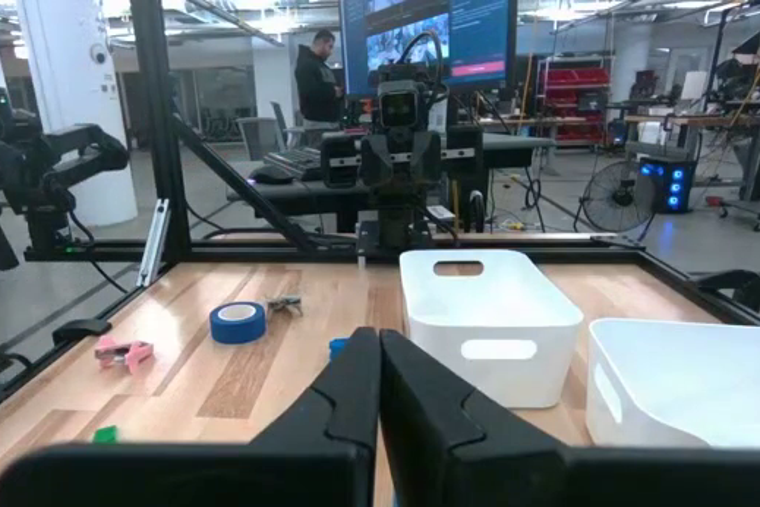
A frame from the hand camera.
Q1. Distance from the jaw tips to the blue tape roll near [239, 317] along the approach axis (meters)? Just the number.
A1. 0.38

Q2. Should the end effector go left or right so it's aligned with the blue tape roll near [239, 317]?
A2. left

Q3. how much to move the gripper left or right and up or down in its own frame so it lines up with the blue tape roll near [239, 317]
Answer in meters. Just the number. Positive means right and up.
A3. (-0.12, -0.18)

